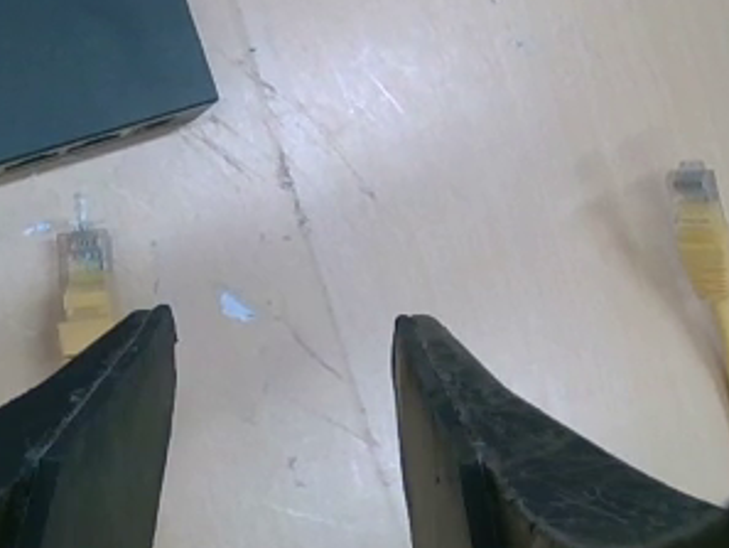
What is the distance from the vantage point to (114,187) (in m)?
0.229

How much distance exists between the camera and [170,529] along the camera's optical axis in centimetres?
23.2

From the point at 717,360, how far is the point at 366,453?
0.382 ft

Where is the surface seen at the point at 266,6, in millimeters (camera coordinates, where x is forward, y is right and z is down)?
(245, -26, -69)

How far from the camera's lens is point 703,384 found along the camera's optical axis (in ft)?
0.961

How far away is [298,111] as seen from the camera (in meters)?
0.247

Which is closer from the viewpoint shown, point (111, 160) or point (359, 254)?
point (111, 160)

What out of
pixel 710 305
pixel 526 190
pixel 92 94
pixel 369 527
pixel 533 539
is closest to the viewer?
pixel 533 539

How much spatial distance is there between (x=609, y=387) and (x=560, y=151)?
6.9 cm

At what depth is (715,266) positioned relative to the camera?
0.271 m

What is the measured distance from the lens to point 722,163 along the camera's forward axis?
0.981 ft

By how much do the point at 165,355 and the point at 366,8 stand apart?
142 mm

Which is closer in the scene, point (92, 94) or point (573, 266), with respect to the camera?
point (92, 94)

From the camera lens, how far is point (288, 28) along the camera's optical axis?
24.7 cm

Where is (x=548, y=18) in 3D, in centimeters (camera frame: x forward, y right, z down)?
(27.7, 5.3, -7.4)

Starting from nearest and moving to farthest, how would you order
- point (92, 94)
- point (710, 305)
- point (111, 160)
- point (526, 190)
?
1. point (92, 94)
2. point (111, 160)
3. point (526, 190)
4. point (710, 305)

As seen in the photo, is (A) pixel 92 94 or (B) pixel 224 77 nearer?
(A) pixel 92 94

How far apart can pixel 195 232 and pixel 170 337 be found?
87mm

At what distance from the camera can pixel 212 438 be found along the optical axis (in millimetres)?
236

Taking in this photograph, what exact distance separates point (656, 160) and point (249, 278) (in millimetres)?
131

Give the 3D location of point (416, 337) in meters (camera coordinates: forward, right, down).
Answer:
(0.130, 0.007, 0.008)

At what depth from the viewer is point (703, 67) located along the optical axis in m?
0.298

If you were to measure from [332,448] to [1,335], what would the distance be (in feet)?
0.283
